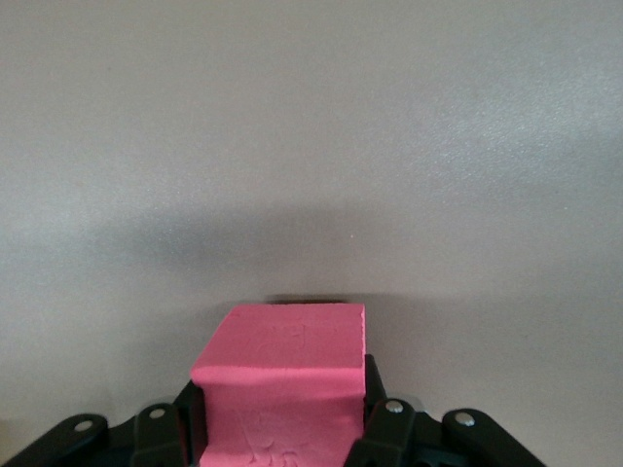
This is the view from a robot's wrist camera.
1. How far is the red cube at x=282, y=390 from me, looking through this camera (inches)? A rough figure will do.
~5 in
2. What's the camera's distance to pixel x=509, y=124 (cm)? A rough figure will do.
~18 cm
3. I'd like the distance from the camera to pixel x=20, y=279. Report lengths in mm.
~217 mm
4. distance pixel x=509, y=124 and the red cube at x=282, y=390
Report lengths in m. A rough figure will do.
~0.15 m
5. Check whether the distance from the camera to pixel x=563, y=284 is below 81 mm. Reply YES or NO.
NO
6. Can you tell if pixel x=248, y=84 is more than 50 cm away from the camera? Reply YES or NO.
NO
